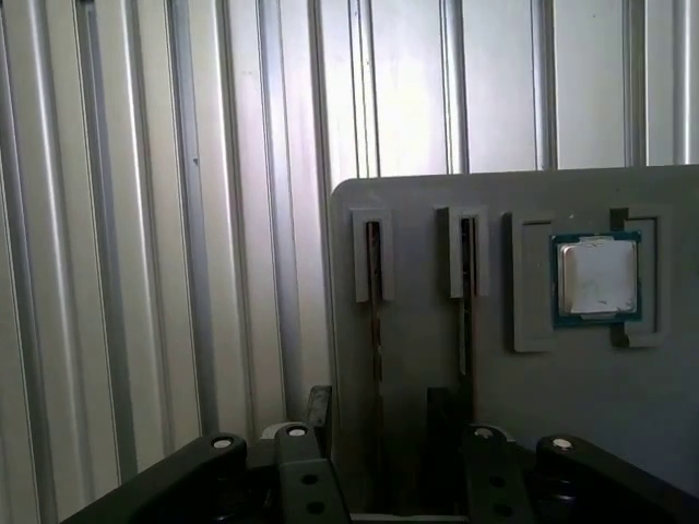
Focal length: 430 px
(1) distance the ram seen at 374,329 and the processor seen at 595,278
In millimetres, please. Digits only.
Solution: 92
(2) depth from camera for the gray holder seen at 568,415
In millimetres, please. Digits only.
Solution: 188
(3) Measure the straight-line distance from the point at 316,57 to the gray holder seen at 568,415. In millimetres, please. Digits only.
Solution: 192
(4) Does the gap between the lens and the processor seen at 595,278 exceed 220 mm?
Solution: No
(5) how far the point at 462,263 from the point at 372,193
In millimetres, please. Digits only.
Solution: 48
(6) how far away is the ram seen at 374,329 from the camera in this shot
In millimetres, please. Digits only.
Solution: 182
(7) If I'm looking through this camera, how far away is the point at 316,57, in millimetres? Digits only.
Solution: 186
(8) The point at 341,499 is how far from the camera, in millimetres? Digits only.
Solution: 81
